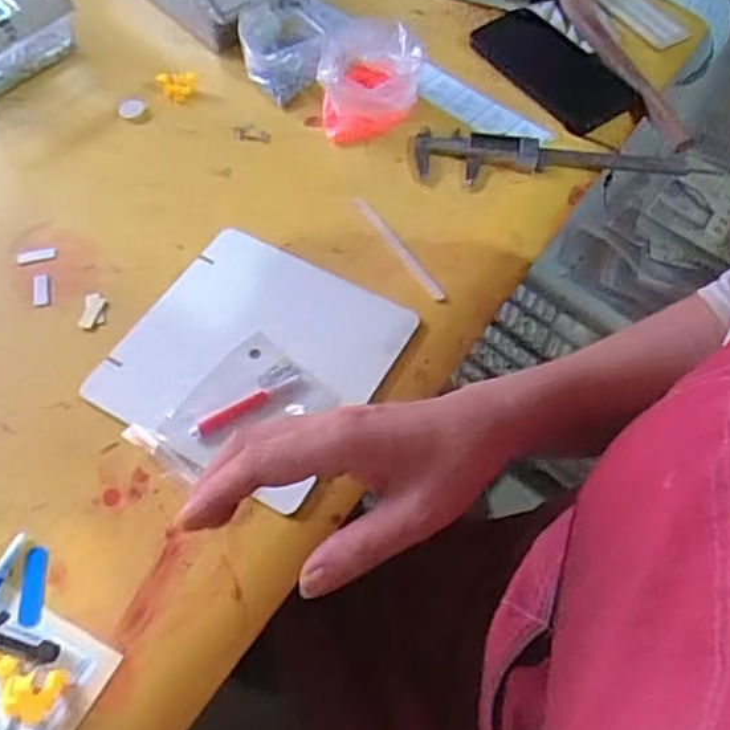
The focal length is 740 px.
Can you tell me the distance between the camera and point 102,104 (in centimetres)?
69.2

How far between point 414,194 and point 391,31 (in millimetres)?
168

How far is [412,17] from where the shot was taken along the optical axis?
0.77m

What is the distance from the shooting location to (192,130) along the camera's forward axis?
0.66 m

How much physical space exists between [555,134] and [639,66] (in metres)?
0.14

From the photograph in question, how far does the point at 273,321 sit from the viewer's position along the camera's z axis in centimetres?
54.5

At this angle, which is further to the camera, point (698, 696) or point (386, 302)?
point (386, 302)

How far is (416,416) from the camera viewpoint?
0.36 metres

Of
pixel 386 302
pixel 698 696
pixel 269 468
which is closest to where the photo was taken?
pixel 698 696

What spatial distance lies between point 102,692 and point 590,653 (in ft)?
0.89

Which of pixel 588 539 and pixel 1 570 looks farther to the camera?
pixel 1 570

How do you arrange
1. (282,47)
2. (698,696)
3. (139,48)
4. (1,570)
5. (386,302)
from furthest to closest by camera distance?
(139,48) → (282,47) → (386,302) → (1,570) → (698,696)

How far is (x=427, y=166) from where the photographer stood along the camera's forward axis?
25.02 inches

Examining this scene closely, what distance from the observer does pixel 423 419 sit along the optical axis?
361 mm

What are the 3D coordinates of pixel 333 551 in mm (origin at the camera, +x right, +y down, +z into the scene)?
(-15, 87, 345)

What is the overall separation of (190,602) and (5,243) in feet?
1.12

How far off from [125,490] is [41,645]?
0.10 metres

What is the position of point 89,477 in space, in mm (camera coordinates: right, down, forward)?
(-181, 74, 490)

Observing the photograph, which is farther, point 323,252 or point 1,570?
point 323,252

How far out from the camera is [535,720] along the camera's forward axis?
397 mm

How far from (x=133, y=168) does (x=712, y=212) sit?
2.764 ft

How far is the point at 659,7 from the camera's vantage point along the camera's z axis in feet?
2.50

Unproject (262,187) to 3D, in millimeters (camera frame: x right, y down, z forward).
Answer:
(-87, -151, 627)
